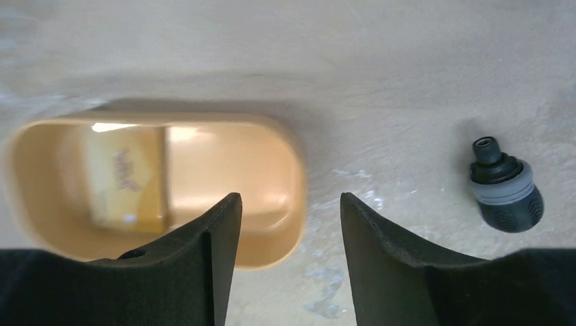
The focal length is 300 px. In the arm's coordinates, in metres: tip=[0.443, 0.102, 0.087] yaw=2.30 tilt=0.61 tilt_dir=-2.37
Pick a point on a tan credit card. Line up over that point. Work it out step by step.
Tan credit card: pixel (125, 149)
Going straight down, the gripper lands at: (294, 161)
Gap right in the picture: about -0.129 m
Gap up in the picture: about 0.008 m
Picture right, in the arm's axes = (cos(yaw), sin(yaw)) = (cos(2.30), sin(2.30)) = (-0.666, 0.746)
Picture up, in the arm's axes = (-sin(yaw), cos(yaw)) = (-0.746, -0.666)
Move = gap right * picture right + gap up * picture up = -0.129 * (-0.666, 0.746) + 0.008 * (-0.746, -0.666) = (0.080, -0.102) m
Goal = tip + move = (0.443, 0.102) + (0.080, -0.102) = (0.523, 0.000) m
Distance to move = sqrt(0.080^2 + (-0.102)^2) = 0.130 m
Already lined up (within 0.02 m)? 0.130 >= 0.02, so no
